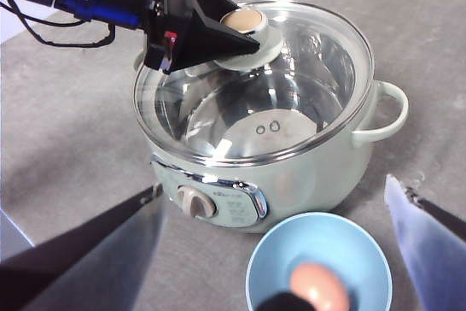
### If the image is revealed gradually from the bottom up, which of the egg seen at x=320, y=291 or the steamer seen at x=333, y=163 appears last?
The steamer.

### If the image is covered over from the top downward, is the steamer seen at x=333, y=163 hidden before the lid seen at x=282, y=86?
No.

